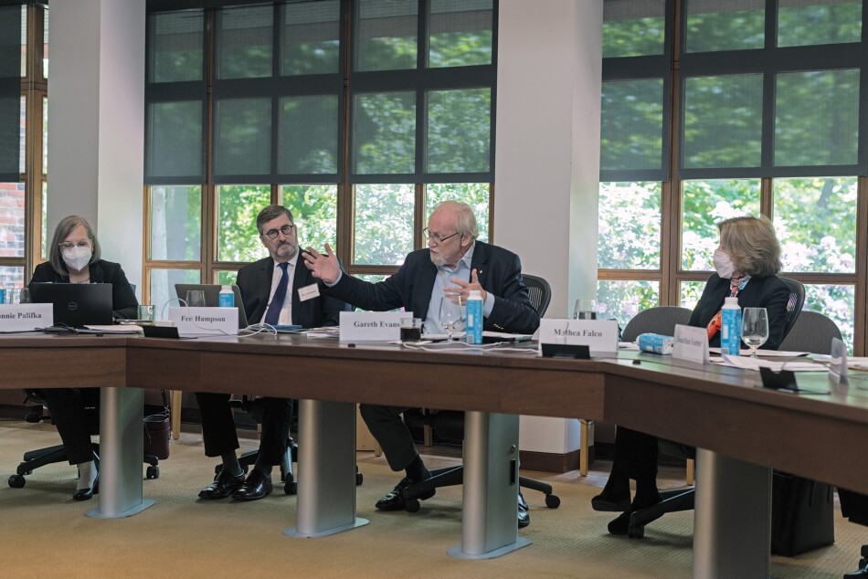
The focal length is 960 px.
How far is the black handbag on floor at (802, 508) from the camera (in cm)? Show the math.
Edges: (792, 475), (792, 556)
True size ≈ 28.0 cm
Apparent size = 556 − 475 = 81 px
Depth = focal length × true size ÷ apparent size = 960 × 28.0 ÷ 81 = 331.9 cm
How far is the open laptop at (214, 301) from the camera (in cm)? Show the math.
Edges: (179, 305), (244, 307)
True size ≈ 25.4 cm
Apparent size = √((244 − 179)² + (307 − 305)²) = 65 px
Depth = focal length × true size ÷ apparent size = 960 × 25.4 ÷ 65 = 375.1 cm
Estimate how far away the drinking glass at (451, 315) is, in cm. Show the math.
Edges: (445, 296), (448, 340)
True size ≈ 16.2 cm
Apparent size = √((448 − 445)² + (340 − 296)²) = 44 px
Depth = focal length × true size ÷ apparent size = 960 × 16.2 ÷ 44 = 353.5 cm
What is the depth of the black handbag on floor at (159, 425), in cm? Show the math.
Edges: (162, 390), (162, 460)
True size ≈ 32.6 cm
Apparent size = 460 − 390 = 70 px
Depth = focal length × true size ÷ apparent size = 960 × 32.6 ÷ 70 = 447.1 cm
